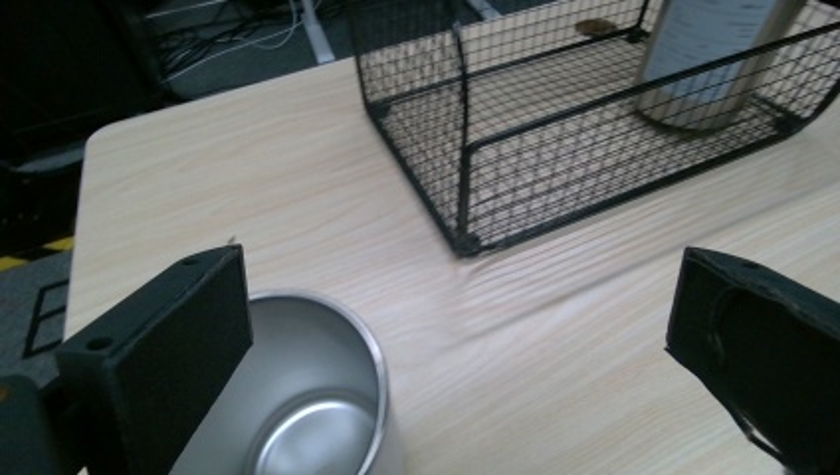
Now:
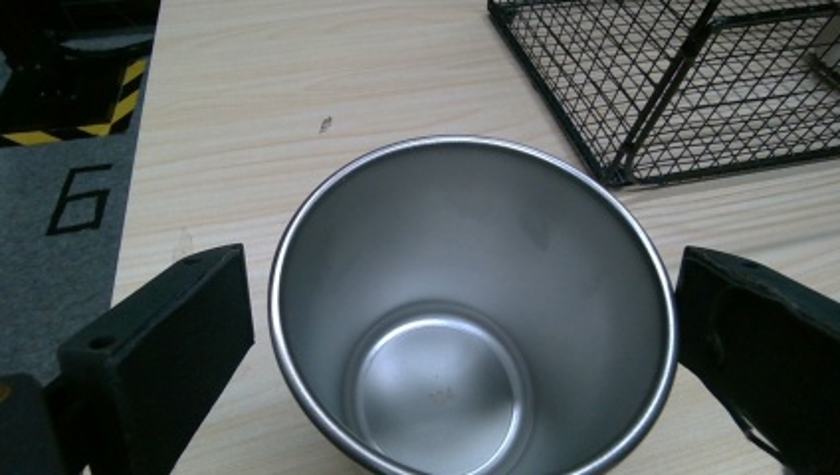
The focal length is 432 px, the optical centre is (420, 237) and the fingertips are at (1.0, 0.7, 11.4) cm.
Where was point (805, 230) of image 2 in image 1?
[626, 262]
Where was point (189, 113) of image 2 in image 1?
[113, 256]
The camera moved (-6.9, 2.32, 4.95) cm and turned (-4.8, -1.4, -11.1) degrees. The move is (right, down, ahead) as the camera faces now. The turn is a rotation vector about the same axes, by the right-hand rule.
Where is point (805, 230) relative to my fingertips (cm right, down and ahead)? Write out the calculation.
In image 1: (626, 262)
Lens distortion: small
Without the rotation = (626, 262) rotated by (4.8, 1.4, 11.1) degrees = (633, 267)
Disparity in x = 633 - 805 = -172 px
Pixels from centre = 633 - 420 = 213 px
Depth = (focal length * move right - pixels from centre * move ahead) / disparity = (432 * (-6.9) - 213 * 4.95) / (-172) = (-2980.8 - 1054.35) / (-172) = -4035.15 / (-172) = 23.5 cm
Right of the camera: about 21.2 cm
Down from the camera: about -0.4 cm
Offset = (right, down, depth) - fingertips = (21.2, -0.4, 23.5) - (1.0, 0.7, 11.4) = (20.2, -1.1, 12.1) cm
Between the fingers? no
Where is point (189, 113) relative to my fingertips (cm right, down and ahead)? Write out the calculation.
In image 1: (113, 256)
Lens distortion: small
Without the rotation = (113, 256) rotated by (4.8, 1.4, 11.1) degrees = (132, 162)
Disparity in x = 132 - 189 = -57 px
Pixels from centre = 132 - 420 = -288 px
Depth = (focal length * move right - pixels from centre * move ahead) / disparity = (432 * (-6.9) - (-288) * 4.95) / (-57) = (-2980.8 - (-1425.6)) / (-57) = -1555.2 / (-57) = 27.3 cm
Right of the camera: about -14.8 cm
Down from the camera: about -7.9 cm
Offset = (right, down, depth) - fingertips = (-14.8, -7.9, 27.3) - (1.0, 0.7, 11.4) = (-15.8, -8.6, 15.9) cm
Between the fingers? no
